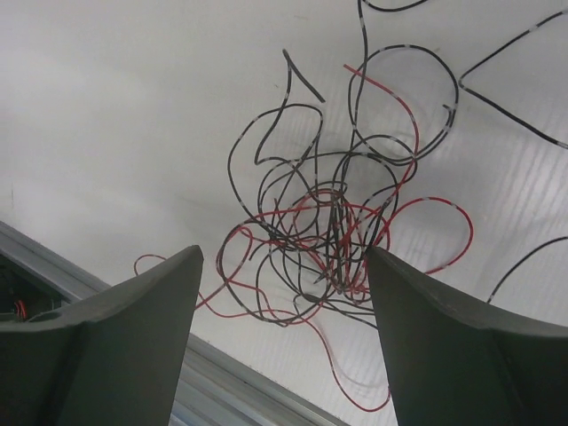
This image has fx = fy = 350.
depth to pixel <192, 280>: 13 centimeters
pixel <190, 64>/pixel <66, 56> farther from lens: Pixel <66, 56>
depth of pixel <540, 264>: 19 centimeters
